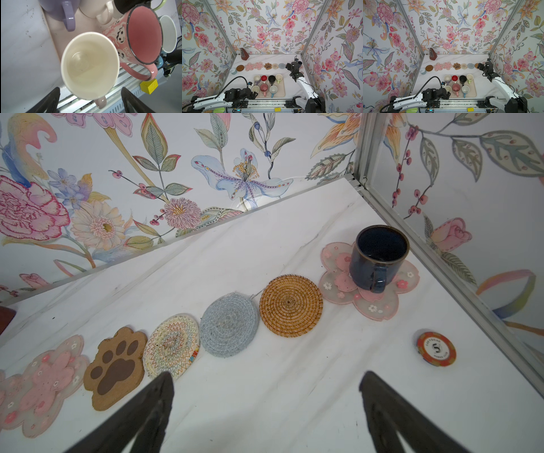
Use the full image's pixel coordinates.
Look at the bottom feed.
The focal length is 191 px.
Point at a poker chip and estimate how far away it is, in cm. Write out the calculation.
Location: (436, 348)
Endpoints: (423, 359), (450, 339)
Apparent size = sqrt((450 - 423)^2 + (359 - 339)^2) = 34 px
True size: about 4.2 cm
Distance = focal length * true size / apparent size = 191 * 4.2 / 34 = 23.6 cm
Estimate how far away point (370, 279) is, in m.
0.268
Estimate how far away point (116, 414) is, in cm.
6.8
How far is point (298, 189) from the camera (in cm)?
50.5
